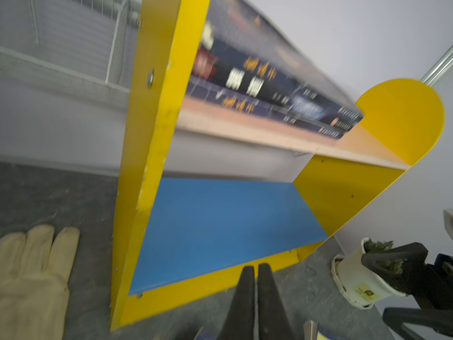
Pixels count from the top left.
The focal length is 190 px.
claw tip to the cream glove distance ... 0.441 metres
